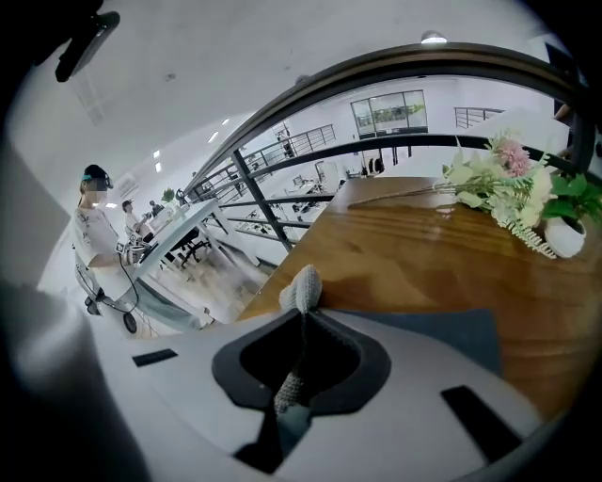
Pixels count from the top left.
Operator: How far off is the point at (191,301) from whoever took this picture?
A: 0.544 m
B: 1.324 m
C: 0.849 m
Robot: B
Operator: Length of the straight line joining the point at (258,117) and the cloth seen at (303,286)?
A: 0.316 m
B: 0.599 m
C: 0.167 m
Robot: B
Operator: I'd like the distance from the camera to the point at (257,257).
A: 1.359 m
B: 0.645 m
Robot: A
